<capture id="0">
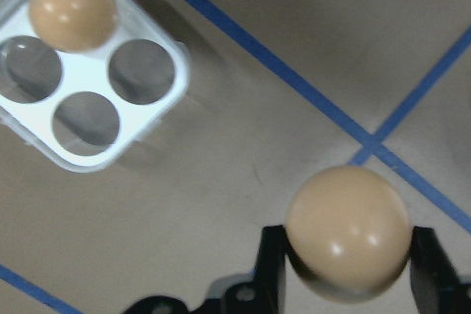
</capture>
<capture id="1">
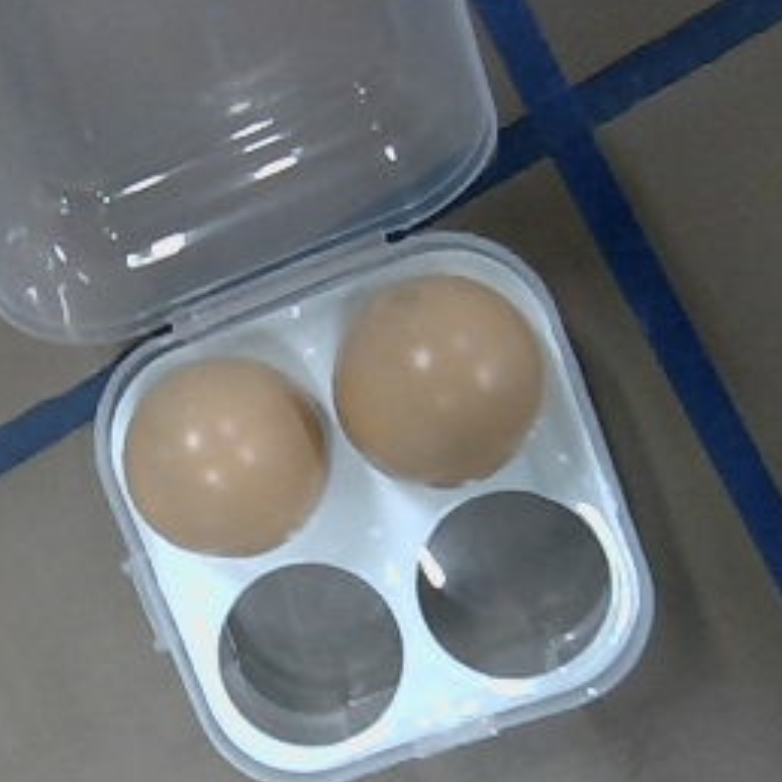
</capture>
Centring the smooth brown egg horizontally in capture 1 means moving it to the right.
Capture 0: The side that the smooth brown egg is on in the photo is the right.
